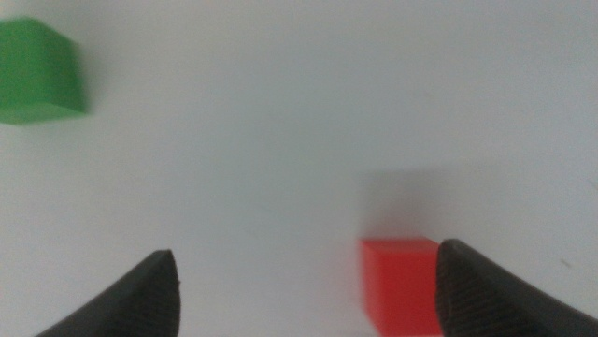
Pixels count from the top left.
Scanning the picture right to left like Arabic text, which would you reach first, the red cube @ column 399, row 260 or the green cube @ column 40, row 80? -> the red cube
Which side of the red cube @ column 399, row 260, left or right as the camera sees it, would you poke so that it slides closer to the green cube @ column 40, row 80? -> right
